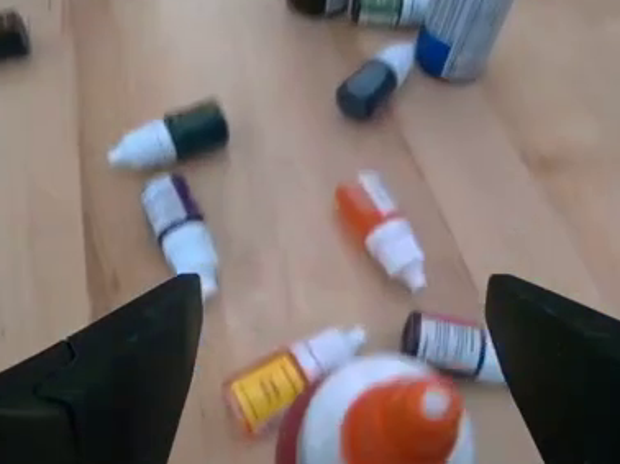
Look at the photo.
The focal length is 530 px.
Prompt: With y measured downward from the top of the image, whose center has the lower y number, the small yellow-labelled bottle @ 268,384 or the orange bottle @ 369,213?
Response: the orange bottle

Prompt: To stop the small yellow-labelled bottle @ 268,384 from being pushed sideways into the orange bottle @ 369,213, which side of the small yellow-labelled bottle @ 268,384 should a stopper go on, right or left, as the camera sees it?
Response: right

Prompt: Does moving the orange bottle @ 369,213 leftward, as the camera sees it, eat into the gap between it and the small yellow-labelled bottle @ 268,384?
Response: yes

